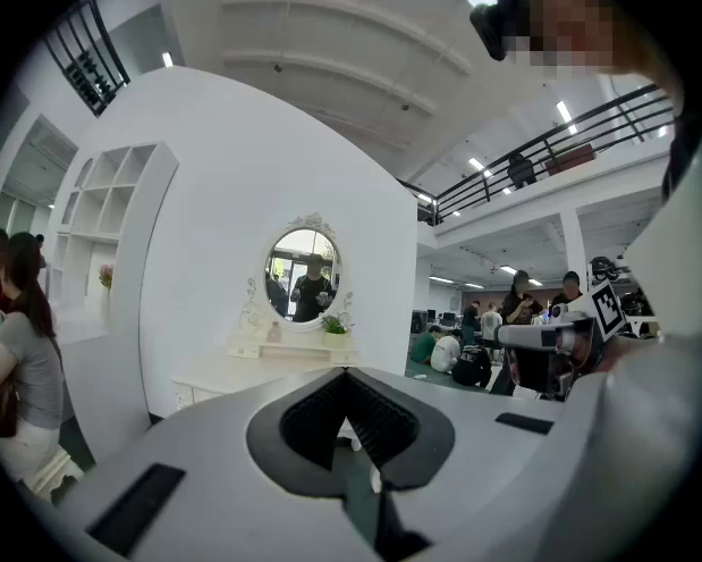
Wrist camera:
Does pixel <485, 194> sit beyond the 4.7 feet mark from the camera?
A. Yes B. No
A
depth from camera for the jar located at <273, 329>
A. 8 feet B. 5 feet C. 3 feet
C
Using depth, how far is pixel <409, 225> from the jar located at <273, 329>?
A. 2 feet B. 4 feet
B
checking depth order, pixel <253, 160> or pixel <445, 248> nearer the camera?
A. pixel <445, 248> B. pixel <253, 160>
B
Pixel <485, 194> to pixel <361, 300>, how far?
A. 11 feet B. 16 feet C. 7 feet
A
